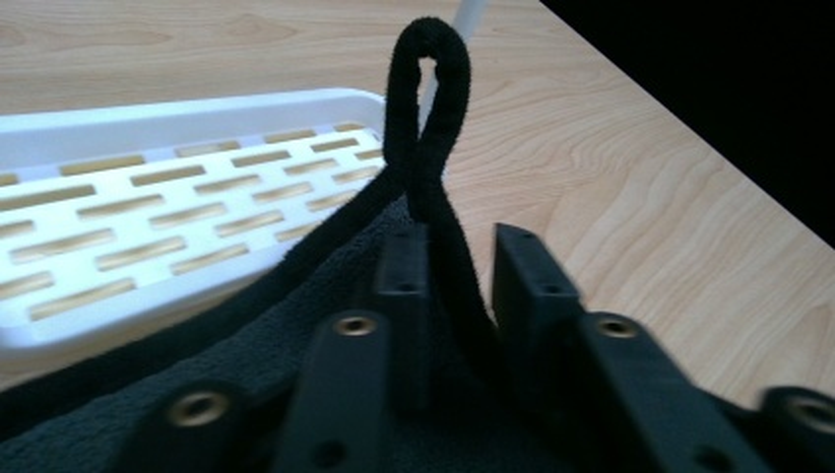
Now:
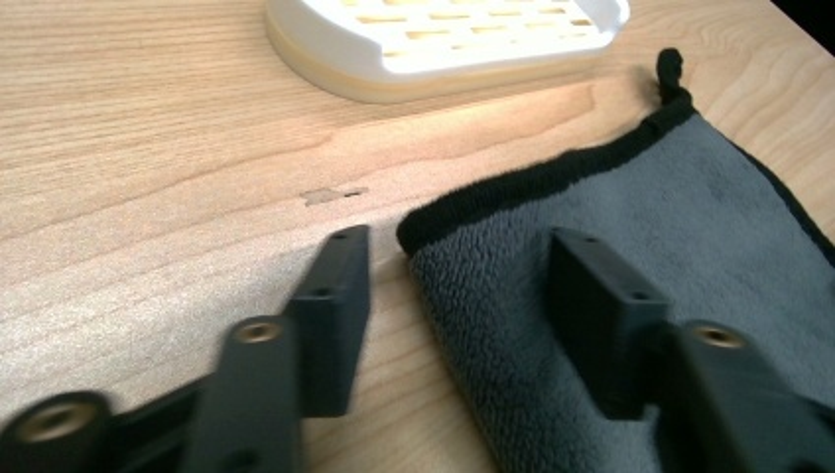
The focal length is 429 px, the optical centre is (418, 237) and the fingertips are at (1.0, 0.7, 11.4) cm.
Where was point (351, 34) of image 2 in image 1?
out of view
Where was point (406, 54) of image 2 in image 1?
[55, 314]
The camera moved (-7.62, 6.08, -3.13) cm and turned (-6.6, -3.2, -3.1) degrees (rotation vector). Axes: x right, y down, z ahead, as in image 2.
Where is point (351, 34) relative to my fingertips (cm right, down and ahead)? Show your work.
In image 1: out of view, so can't triangulate
Depth by eye ≈ 12.4 cm
Right of the camera = (x - centre x) × depth / focal length = (351 - 418) × 12.4 / 429 = -1.9 cm
Down from the camera = (y - centre y) × depth / focal length = (34 - 237) × 12.4 / 429 = -5.9 cm
Offset = (right, down, depth) - fingertips = (-1.9, -5.9, 12.4) - (1.0, 0.7, 11.4) = (-2.9, -6.6, 1.0) cm
If I closed now, would that point be between the fingertips? no
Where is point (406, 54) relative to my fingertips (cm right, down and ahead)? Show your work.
In image 1: (55, 314)
Lens distortion: small
Without the rotation = (55, 314) rotated by (6.6, 3.2, 3.1) degrees = (96, 244)
Shift in x = 96 - 406 = -310 px
Pixels from centre = 96 - 418 = -322 px
Depth = (focal length × move right - pixels from centre × move ahead) / shift = (429 × (-7.62) - (-322) × (-3.13)) / (-310) = (-3268.98 - 1007.86) / (-310) = -4276.84 / (-310) = 13.8 cm
Right of the camera = (x - centre x) × depth / focal length = (406 - 418) × 13.8 / 429 = -0.4 cm
Down from the camera = (y - centre y) × depth / focal length = (54 - 237) × 13.8 / 429 = -5.9 cm
Offset = (right, down, depth) - fingertips = (-0.4, -5.9, 13.8) - (1.0, 0.7, 11.4) = (-1.4, -6.6, 2.4) cm
If I closed now, would that point be between the fingertips? no
